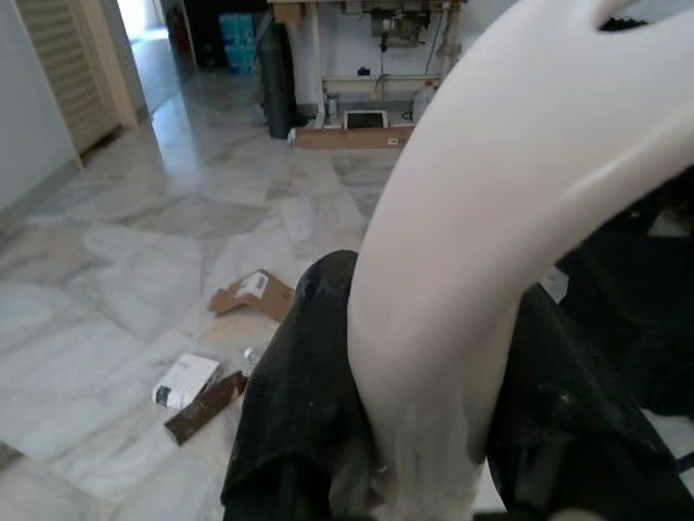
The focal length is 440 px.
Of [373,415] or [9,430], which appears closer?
[373,415]

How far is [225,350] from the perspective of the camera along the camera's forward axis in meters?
1.121

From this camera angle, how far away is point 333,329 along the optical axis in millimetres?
64

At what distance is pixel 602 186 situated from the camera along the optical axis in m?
0.053

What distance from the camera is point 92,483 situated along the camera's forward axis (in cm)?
84.8

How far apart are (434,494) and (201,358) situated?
1.062 m

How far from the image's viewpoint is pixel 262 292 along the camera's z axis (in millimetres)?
1221

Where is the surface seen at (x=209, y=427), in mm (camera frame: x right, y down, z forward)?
(-300, 372, 940)

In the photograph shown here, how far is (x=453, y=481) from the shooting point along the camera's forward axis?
0.238 ft

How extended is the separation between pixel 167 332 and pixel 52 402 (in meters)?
0.292

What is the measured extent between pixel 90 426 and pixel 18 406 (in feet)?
0.644

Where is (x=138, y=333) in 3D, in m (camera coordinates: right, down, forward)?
(-0.569, 0.213, 1.176)

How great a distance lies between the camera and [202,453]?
0.892m

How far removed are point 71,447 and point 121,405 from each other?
0.120 m

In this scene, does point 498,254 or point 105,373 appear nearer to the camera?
point 498,254

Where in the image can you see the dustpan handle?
[455,304]

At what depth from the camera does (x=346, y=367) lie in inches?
2.41

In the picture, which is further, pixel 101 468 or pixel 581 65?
pixel 101 468
